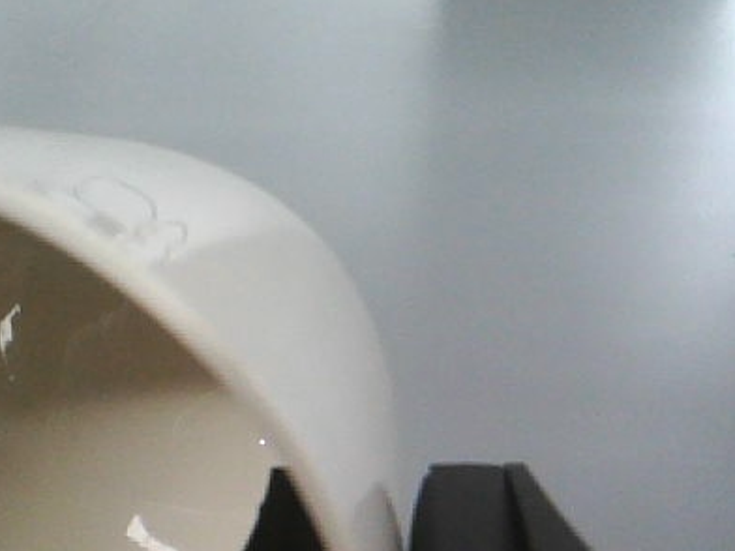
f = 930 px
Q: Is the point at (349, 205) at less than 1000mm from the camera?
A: no
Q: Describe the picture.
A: A close-up view shows part of a pale, round-rimmed container on a smooth grey surface, with dark gripper fingers at the bottom edge.
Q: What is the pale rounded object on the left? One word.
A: Container
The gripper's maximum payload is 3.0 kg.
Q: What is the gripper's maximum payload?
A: The gripper's maximum payload is 3.0 kg.
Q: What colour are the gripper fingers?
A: The gripper fingers are black.
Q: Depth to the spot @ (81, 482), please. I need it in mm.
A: 169
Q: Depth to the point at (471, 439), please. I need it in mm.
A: 1327
